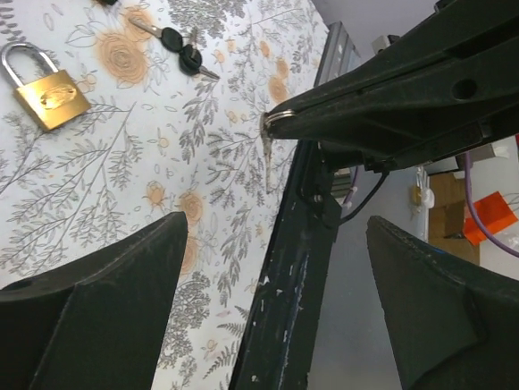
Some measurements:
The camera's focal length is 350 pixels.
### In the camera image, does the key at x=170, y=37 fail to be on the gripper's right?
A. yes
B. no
A

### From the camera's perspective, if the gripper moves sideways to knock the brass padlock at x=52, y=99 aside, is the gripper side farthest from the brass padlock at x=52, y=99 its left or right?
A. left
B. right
B

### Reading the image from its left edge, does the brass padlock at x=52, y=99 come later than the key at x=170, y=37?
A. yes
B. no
B

